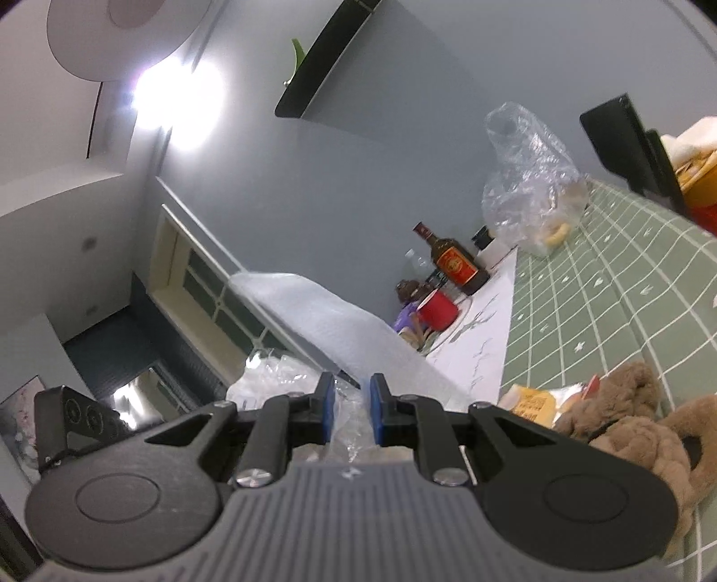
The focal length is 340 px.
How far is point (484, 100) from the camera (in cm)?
83.1
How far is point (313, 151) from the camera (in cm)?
115.7
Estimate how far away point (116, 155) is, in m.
1.39
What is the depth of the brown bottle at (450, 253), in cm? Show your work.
Physical size ≈ 9.3 cm
Opposite edges: (437, 267), (460, 244)
Size in the image = √((460 - 437)² + (267 - 244)²) = 33 px
Distance = focal length · physical size / size in the image = 340 · 9.3 / 33 = 95.8 cm
